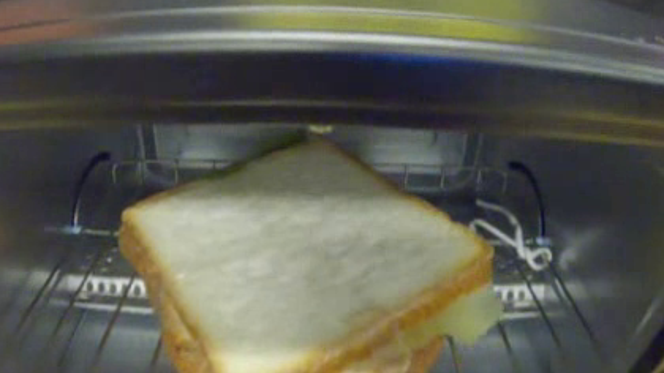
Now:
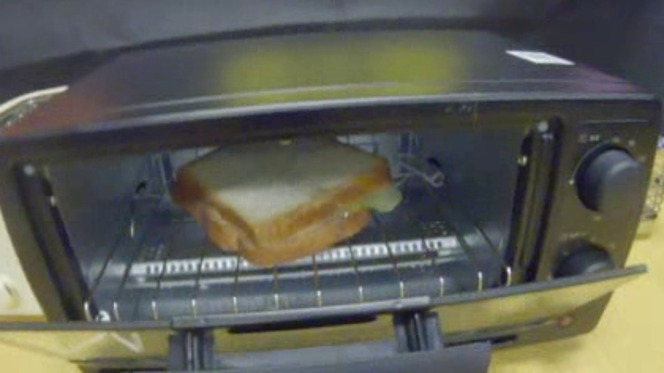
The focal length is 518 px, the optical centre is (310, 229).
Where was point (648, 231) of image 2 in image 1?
out of view
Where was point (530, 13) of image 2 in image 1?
out of view
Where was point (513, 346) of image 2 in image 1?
out of view
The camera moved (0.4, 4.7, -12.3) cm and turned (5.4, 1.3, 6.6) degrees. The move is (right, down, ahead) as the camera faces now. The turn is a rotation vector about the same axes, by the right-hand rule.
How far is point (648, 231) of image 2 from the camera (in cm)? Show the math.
Match in image 1: out of view, so can't triangulate
Depth by eye ≈ 40.6 cm
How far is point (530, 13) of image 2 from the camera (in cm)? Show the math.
Match in image 1: out of view, so can't triangulate
Depth by eye ≈ 67.5 cm
